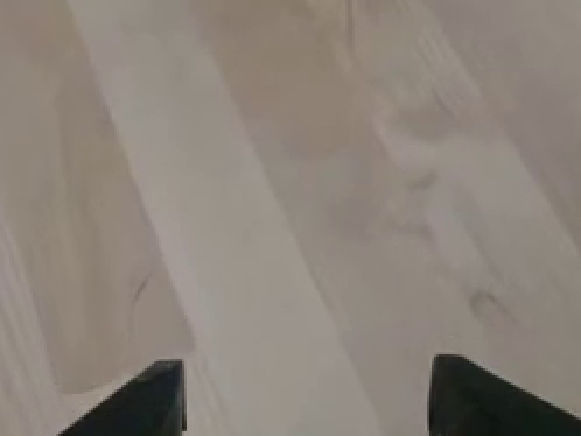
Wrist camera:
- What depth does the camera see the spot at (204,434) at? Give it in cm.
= 23.8
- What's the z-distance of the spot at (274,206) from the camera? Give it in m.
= 0.279
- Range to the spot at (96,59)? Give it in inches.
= 11.9
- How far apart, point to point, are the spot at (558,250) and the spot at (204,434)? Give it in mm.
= 142
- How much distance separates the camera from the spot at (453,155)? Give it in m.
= 0.296
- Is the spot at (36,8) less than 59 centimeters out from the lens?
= yep
